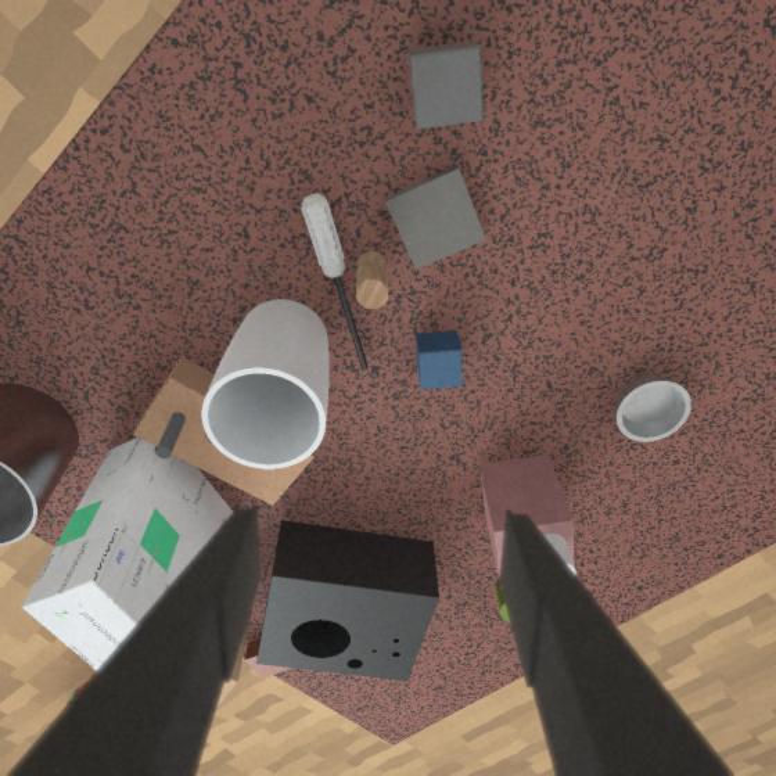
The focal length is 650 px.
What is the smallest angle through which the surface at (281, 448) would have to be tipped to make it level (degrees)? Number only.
90

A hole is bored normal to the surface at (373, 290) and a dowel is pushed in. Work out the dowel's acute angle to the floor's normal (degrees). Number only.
0

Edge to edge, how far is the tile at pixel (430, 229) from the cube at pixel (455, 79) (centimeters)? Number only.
3.1

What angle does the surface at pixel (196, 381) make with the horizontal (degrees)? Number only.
89

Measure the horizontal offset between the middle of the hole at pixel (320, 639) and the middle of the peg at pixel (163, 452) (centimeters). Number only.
23.3

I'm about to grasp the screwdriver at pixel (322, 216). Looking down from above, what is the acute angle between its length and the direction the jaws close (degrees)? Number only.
75

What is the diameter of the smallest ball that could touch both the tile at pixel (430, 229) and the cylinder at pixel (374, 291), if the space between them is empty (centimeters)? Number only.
1.7

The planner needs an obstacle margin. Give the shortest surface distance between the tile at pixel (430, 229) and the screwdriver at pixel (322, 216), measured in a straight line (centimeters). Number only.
3.6

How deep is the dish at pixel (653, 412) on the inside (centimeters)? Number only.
1.5

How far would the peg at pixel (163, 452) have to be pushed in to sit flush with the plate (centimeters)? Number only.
4.2

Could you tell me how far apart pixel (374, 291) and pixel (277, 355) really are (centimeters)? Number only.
7.4

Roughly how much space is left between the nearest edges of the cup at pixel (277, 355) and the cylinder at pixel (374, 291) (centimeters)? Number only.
4.1

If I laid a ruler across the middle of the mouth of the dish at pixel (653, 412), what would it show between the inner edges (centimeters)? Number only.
4.8

